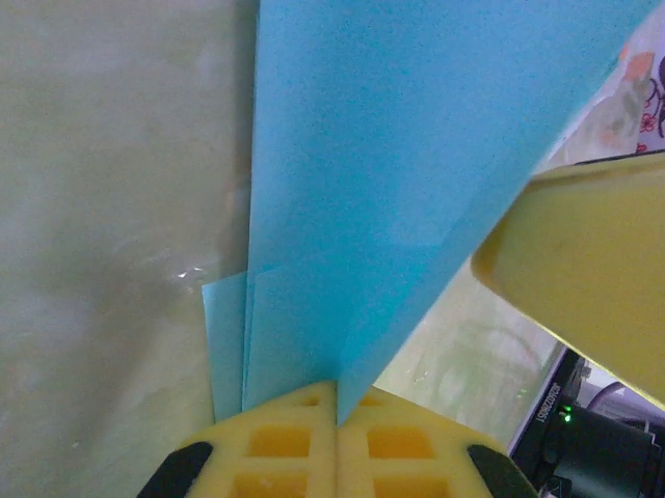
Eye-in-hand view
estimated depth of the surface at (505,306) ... 0.192 metres
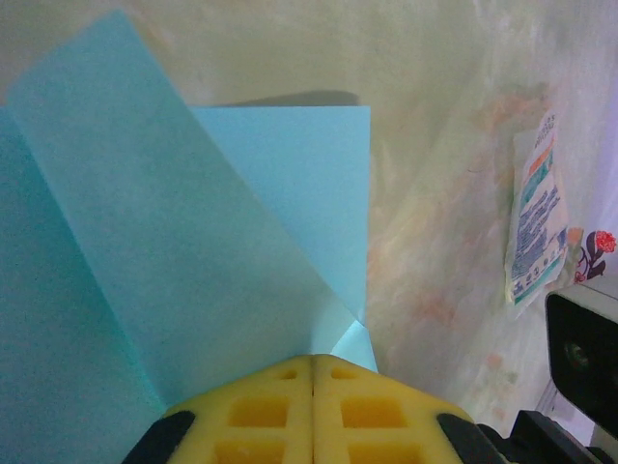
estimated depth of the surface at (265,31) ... 0.071 metres
